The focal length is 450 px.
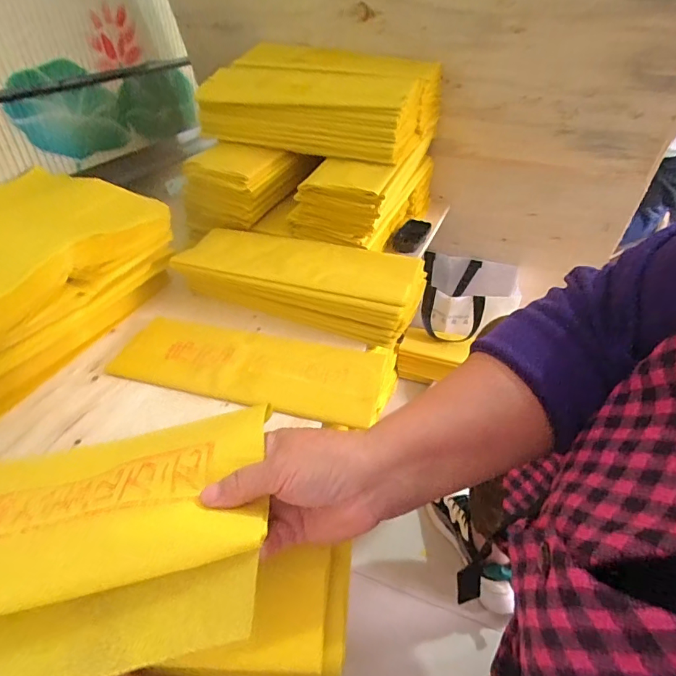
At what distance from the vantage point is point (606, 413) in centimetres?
27.1

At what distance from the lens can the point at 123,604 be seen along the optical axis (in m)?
0.252

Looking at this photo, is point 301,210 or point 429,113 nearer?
point 301,210

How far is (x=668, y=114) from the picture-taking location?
767 mm

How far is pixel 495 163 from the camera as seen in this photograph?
942 millimetres

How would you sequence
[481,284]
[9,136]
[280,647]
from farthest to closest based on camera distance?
[481,284] → [9,136] → [280,647]

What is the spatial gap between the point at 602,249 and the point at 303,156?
69.1 centimetres

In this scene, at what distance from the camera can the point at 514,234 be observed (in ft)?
3.459

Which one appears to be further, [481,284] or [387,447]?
[481,284]

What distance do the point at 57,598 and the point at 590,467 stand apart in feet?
1.026

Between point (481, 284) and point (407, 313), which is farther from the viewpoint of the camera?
point (481, 284)

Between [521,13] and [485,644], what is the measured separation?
3.300 feet

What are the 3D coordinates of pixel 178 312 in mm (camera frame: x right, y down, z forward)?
(-256, -40, 713)

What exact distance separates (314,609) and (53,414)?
0.435 metres

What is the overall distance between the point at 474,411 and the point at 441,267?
38.90 inches

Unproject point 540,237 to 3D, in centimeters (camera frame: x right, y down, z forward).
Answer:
(46.8, -23.2, 103.0)

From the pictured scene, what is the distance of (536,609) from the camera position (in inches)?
8.52

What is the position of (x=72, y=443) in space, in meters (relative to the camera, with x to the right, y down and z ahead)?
(-0.309, 0.122, 0.517)

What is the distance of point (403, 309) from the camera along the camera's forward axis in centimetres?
59.0

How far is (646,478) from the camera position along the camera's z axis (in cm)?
21.1

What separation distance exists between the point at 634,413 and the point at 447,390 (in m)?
0.103

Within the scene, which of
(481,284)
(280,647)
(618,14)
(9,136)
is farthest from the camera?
(481,284)

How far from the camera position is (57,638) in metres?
0.248
